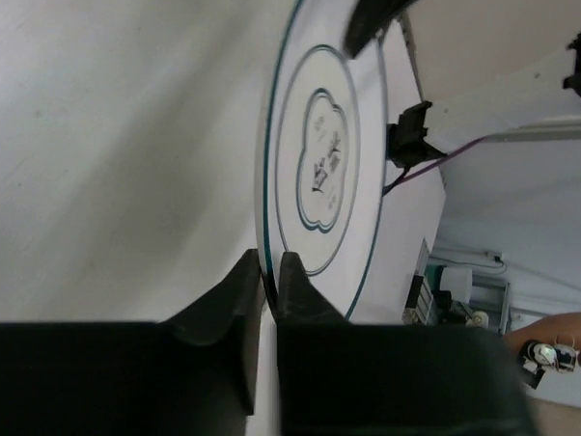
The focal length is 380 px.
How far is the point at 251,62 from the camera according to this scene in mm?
435

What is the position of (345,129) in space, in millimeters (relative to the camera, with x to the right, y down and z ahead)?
(30, -48, 205)

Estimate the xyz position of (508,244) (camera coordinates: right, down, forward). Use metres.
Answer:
(1.051, 0.128, 1.827)

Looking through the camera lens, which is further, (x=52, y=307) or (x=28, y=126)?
(x=52, y=307)

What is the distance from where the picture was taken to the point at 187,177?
0.375 m

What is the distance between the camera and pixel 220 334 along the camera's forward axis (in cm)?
7.0

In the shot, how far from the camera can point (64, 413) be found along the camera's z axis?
1.15 inches

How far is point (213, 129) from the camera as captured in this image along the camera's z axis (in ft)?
1.303

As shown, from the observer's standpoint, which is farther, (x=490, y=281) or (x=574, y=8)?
(x=490, y=281)

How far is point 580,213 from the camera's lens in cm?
110.8

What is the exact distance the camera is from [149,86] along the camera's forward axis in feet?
1.093

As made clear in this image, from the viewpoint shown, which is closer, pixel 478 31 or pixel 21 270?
pixel 21 270

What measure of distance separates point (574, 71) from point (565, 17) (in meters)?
0.382

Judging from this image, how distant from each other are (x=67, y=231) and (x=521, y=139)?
2.918 ft

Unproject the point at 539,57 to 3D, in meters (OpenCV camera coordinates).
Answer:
(0.481, -0.310, 0.725)

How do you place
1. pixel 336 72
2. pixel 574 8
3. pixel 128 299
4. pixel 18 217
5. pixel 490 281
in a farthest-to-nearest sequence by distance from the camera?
pixel 490 281
pixel 574 8
pixel 128 299
pixel 18 217
pixel 336 72

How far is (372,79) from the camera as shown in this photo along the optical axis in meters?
0.223

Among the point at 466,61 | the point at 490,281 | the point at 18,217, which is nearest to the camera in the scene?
the point at 18,217

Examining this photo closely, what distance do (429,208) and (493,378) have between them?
3.556ft

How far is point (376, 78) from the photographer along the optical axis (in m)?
0.228

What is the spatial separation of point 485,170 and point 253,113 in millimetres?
851

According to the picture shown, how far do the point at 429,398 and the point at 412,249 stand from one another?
0.976 metres

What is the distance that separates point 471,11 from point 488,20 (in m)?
0.038
